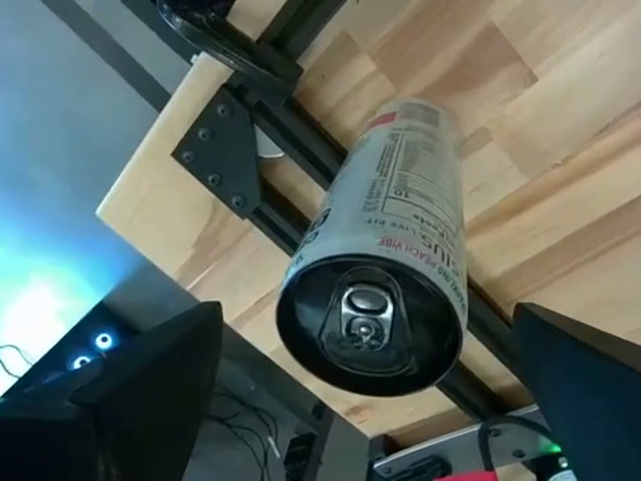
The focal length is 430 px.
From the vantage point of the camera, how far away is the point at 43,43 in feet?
4.237

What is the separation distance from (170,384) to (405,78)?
0.207 metres

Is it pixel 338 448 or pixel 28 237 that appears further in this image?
pixel 28 237

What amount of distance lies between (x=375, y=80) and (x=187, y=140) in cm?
11.6

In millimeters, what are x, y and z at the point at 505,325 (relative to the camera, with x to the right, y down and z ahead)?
(125, 57, 288)

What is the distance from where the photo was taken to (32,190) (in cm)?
163.2

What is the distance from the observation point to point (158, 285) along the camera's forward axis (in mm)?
1718

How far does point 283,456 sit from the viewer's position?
1537mm

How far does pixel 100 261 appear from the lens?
1740 mm

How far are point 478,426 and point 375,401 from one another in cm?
9.0

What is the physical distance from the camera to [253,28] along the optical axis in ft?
0.780

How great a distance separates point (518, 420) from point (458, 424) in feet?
0.230

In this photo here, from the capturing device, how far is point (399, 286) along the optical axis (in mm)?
115

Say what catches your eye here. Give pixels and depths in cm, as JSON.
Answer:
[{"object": "silver can", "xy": [387, 254], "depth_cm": 11.1}]

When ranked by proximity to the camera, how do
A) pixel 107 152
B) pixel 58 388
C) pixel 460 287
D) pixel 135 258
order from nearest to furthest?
pixel 58 388, pixel 460 287, pixel 107 152, pixel 135 258

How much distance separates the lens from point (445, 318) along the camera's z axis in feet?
0.382

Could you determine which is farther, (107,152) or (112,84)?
(107,152)

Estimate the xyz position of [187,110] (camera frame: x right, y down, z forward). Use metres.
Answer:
(-0.084, -0.083, 0.277)
